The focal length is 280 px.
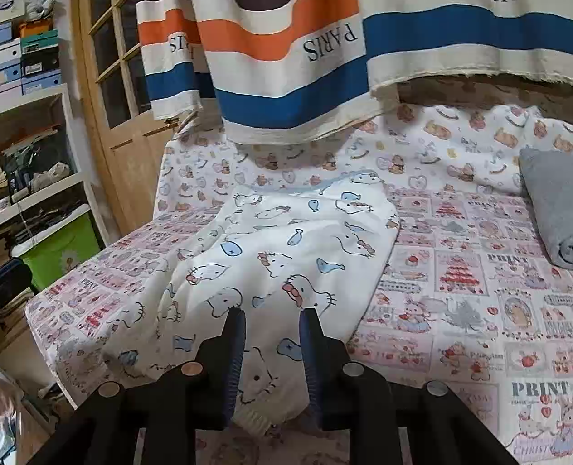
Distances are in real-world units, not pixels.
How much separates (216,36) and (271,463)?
0.567 metres

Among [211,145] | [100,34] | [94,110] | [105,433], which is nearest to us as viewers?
[105,433]

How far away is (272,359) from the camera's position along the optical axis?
163 mm

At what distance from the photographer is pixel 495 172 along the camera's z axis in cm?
37.4

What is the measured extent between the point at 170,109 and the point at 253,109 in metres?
0.219

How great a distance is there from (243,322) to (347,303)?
124 millimetres

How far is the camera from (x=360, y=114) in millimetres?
442

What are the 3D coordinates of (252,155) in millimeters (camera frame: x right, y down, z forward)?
(-74, -169, 594)

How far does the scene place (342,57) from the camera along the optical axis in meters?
0.404

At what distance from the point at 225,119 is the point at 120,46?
0.833 metres

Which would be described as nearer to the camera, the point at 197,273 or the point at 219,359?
the point at 219,359

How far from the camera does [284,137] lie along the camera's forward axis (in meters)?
0.466

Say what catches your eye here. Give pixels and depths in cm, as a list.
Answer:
- storage bin (59, 251): 93.7 cm
- wooden door (123, 120): 102.0 cm

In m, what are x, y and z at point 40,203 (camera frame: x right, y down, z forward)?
(-1.054, -0.141, 0.849)

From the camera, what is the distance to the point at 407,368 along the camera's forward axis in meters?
0.155

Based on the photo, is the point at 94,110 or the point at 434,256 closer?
the point at 434,256

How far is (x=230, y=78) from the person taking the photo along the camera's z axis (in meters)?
0.425

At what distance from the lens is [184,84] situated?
48.8 cm
